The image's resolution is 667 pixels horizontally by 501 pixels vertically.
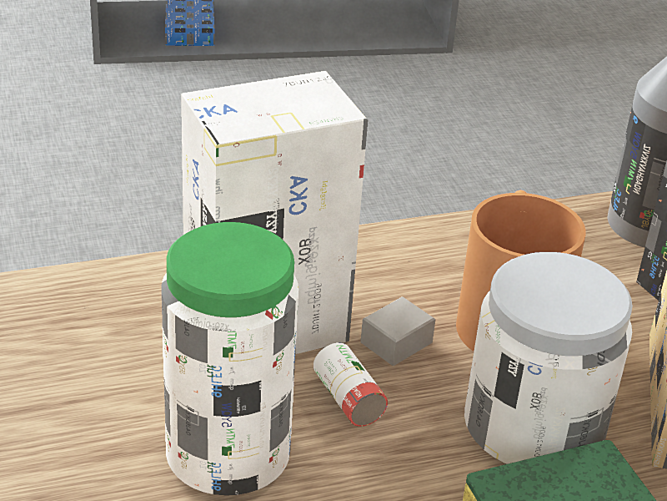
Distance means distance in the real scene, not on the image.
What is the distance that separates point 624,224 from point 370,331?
0.24m

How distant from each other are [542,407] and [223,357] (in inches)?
7.28

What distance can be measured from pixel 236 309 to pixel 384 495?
161mm

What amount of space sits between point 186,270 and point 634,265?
1.313 feet

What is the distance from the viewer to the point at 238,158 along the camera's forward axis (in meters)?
0.70

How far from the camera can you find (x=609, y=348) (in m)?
0.69

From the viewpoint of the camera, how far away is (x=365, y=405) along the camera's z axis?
29.53 inches

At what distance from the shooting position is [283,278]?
638 millimetres

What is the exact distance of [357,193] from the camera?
75.3 centimetres

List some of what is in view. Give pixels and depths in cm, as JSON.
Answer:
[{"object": "battery", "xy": [350, 384], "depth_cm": 75.4}, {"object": "block", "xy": [398, 331], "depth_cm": 80.1}]

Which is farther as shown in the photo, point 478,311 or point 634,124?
point 634,124

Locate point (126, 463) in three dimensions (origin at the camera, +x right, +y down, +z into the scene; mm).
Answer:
(-119, 122, 726)

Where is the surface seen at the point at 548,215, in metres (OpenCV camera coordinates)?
(0.140, -0.023, 0.822)

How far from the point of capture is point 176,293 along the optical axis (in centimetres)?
63.7

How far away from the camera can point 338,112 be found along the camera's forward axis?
728 mm

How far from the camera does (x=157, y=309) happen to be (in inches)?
33.03

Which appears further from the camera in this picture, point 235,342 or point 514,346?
point 514,346

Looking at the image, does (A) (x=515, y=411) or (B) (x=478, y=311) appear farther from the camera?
(B) (x=478, y=311)
